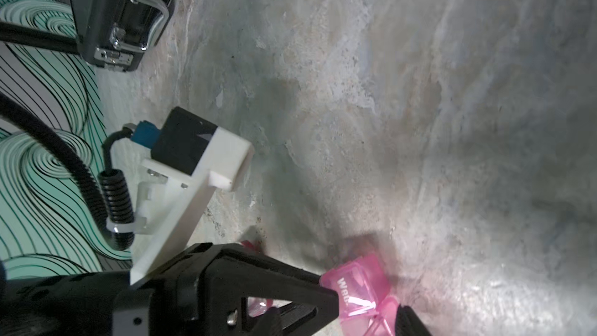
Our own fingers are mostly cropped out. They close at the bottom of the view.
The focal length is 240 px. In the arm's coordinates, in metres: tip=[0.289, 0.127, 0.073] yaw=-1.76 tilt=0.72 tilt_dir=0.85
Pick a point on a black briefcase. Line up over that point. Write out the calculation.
Black briefcase: pixel (121, 3)
Where the gripper would land: (401, 257)
Error right in the image: about -0.339 m
Error up in the image: about 0.224 m
Image right, in the arm's axes = (cos(yaw), sin(yaw)) = (cos(-1.76), sin(-1.76)) = (-0.188, -0.982)
Image up, in the arm's axes = (-sin(yaw), cos(yaw)) = (0.982, -0.188)
Move = error right * image right + error up * image up = -0.339 * (-0.188, -0.982) + 0.224 * (0.982, -0.188) = (0.284, 0.291) m
New position = tip + move = (0.289, 0.127) + (0.284, 0.291) = (0.573, 0.418) m
Distance to move = sqrt(0.284^2 + 0.291^2) = 0.407 m
Lined up before moving (within 0.02 m)? 0.407 >= 0.02, so no
